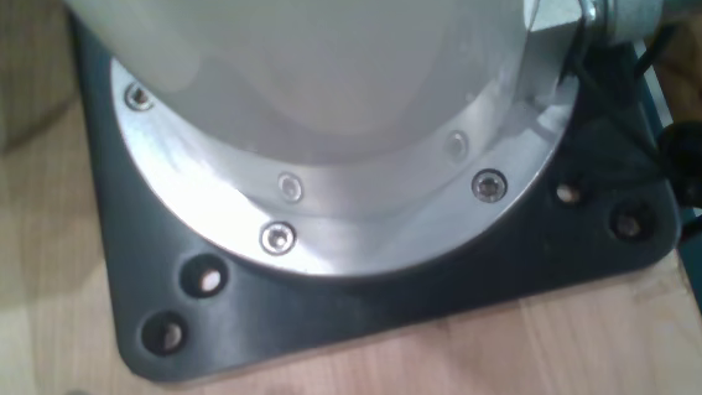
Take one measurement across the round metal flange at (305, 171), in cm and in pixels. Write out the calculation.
Real size ≈ 10.0 cm
Edge pixels: (136, 165), (533, 181)
Size in pixels = √((533 − 136)² + (181 − 165)²) = 397 px
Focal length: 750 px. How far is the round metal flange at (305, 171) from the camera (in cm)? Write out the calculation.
Distance = focal length × real size / size in pixels = 750 × 10.0 / 397 = 18.9 cm
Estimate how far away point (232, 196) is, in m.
0.189
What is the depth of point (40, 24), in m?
0.224
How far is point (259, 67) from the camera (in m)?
0.114
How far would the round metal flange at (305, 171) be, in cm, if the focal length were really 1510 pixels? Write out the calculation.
Distance = focal length × real size / size in pixels = 1510 × 10.0 / 397 = 38.0 cm
